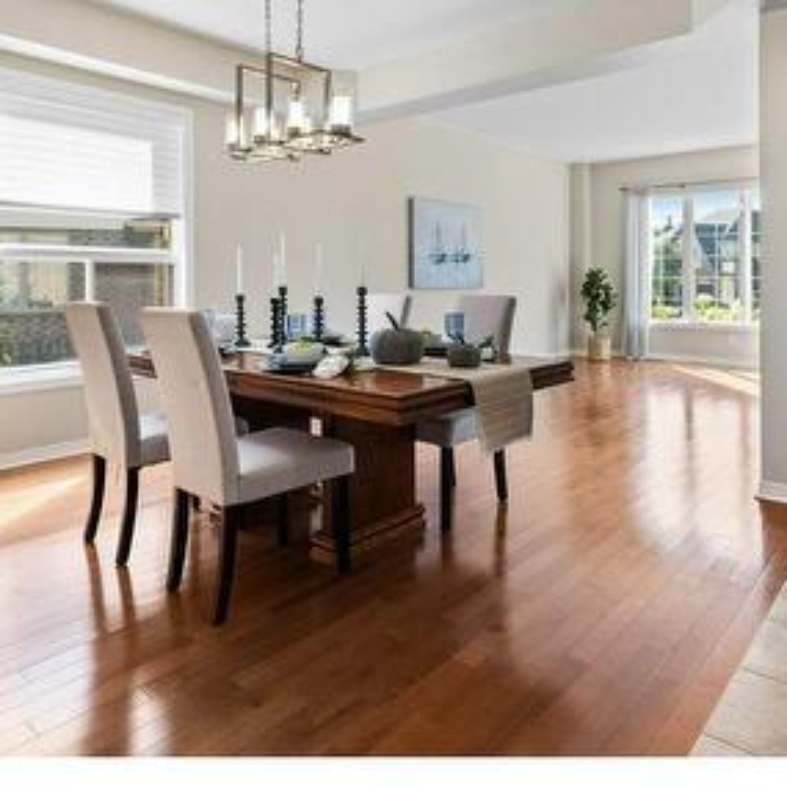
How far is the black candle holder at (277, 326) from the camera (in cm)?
303.3
